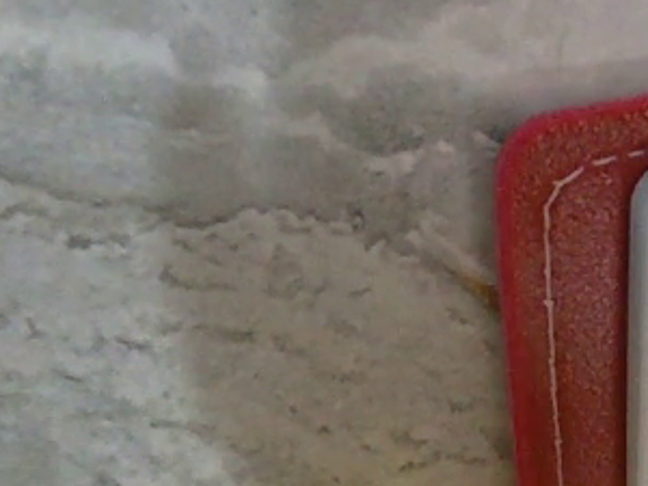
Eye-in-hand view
Q1. What depth would a depth sensor at the camera report for pixel 113,31?
1. 6.2 cm 2. 3.0 cm 3. 27.1 cm 4. 13.0 cm
A1. 1. 6.2 cm

Q2. What is the true 3D distance from pixel 113,31 to pixel 366,130?
1. 4.0 cm 2. 1.9 cm 3. 8.5 cm 4. 18.1 cm
A2. 2. 1.9 cm

Q3. What distance is pixel 48,484 from the camera at?
1. 0.7 cm 2. 7.6 cm 3. 3.5 cm 4. 1.6 cm
A3. 2. 7.6 cm

Q4. distance from pixel 389,195 to pixel 48,484?
1. 3.9 cm 2. 0.5 cm 3. 2.0 cm 4. 1.0 cm
A4. 1. 3.9 cm

